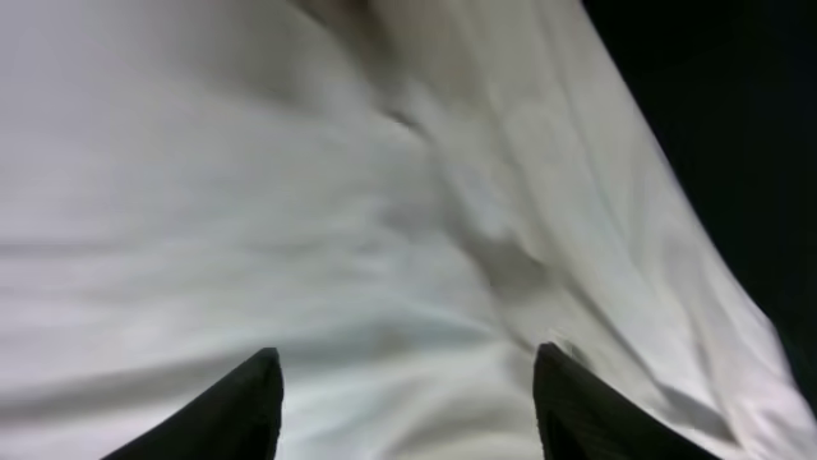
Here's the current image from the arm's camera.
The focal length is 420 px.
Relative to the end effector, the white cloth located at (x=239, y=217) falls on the left.
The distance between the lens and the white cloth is 17.7 centimetres.
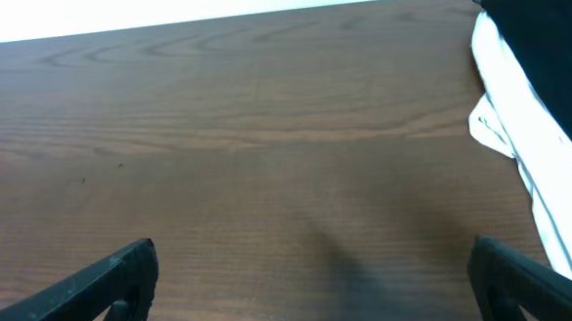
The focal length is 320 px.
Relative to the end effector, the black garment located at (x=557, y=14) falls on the right.
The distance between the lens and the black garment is 35.9 centimetres.
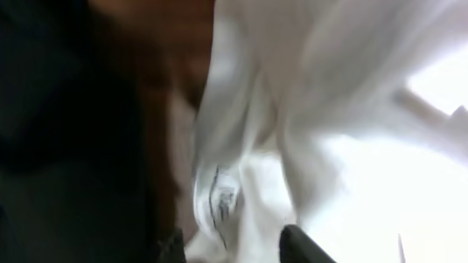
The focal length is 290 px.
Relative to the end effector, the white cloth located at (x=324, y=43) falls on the right.
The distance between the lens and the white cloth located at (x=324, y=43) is 10.0 centimetres.
